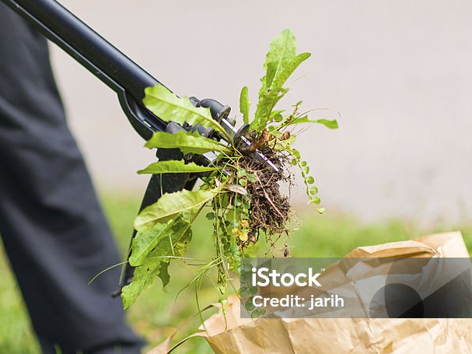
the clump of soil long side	11.9 cm
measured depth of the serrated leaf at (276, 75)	116.4 cm
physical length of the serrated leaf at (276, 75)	12.1 cm
